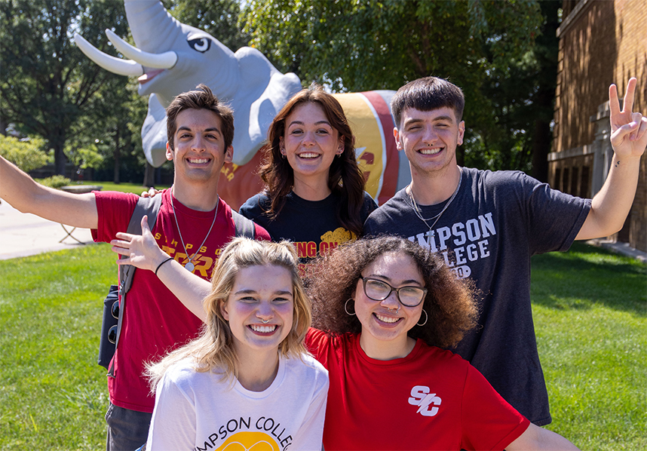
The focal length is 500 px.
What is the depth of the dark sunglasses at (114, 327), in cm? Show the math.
Edge pixels: (116, 300), (111, 343)
Real size ~ 17.9 cm
Size in pixels = sqrt((116 - 111)**2 + (343 - 300)**2) = 43 px
Distance = focal length * real size / size in pixels = 500 * 17.9 / 43 = 208.1 cm
